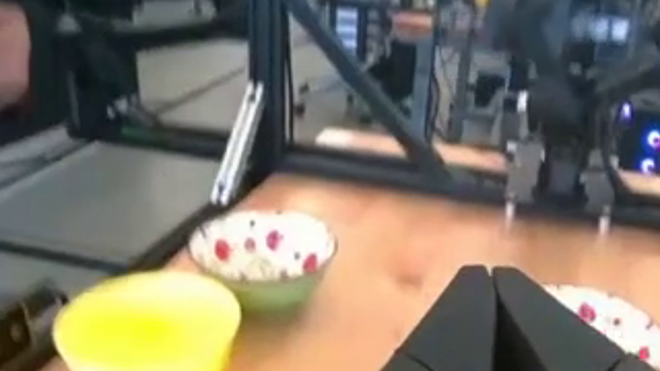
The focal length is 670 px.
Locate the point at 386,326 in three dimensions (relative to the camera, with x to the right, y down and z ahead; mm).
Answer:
(48, 115, 542)

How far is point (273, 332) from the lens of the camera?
0.54 m

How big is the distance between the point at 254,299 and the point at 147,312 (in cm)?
8.3

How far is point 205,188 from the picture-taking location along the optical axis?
790 mm

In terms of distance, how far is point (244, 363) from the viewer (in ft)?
1.64

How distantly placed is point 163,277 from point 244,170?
11.90 inches

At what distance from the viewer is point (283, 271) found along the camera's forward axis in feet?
1.99

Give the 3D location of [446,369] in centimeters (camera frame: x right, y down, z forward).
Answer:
(1.2, 1.9, 6.8)

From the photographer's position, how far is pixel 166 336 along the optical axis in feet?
1.71

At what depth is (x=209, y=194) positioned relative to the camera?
77.2 centimetres

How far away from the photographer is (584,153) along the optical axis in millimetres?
714

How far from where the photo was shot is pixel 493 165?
30.88 inches

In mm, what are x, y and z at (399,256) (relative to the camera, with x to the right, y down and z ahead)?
(70, 70, 654)

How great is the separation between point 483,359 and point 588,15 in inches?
23.28

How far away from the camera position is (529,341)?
0.07 m

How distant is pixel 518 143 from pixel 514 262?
16.0 cm

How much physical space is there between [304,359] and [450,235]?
10.08 inches

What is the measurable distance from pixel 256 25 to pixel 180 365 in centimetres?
44.8
